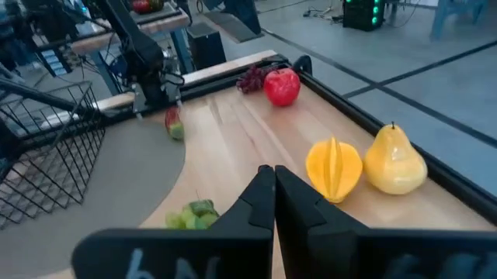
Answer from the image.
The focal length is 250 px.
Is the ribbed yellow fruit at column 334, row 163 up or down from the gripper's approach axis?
It's down.

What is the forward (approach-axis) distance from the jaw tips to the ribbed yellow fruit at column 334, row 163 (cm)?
That'd be 20.6 cm.

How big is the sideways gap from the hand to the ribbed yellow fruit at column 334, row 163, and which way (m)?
Close to 0.104 m right.

